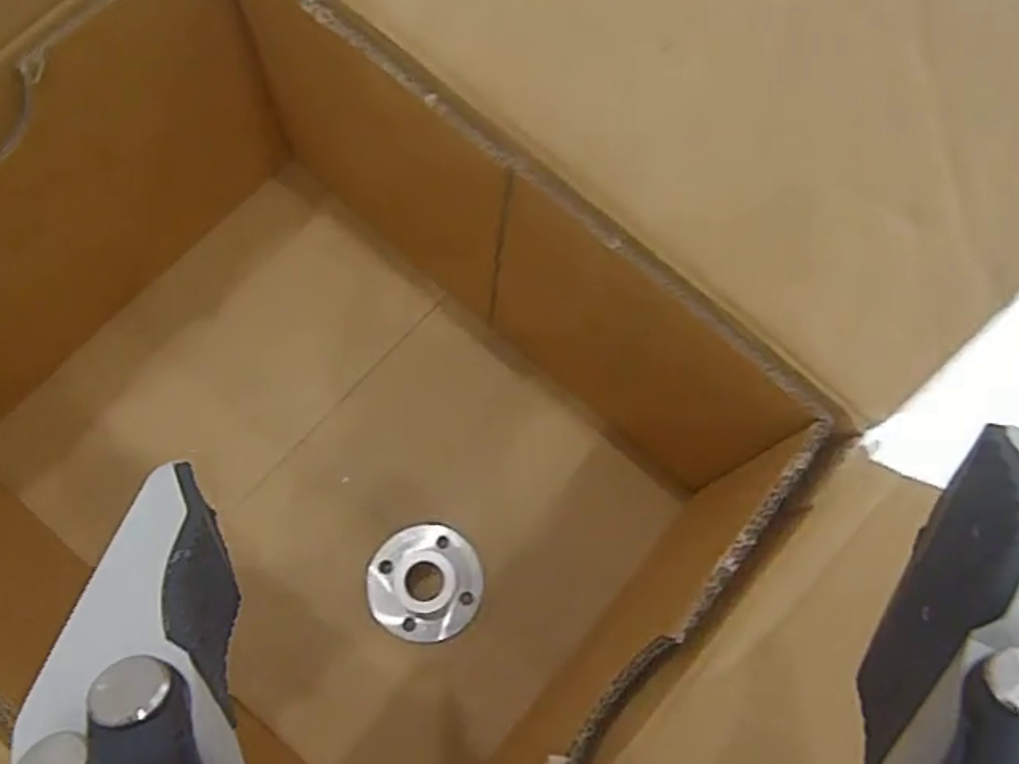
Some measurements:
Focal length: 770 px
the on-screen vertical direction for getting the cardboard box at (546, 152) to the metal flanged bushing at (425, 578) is down
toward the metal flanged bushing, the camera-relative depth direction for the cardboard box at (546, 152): farther
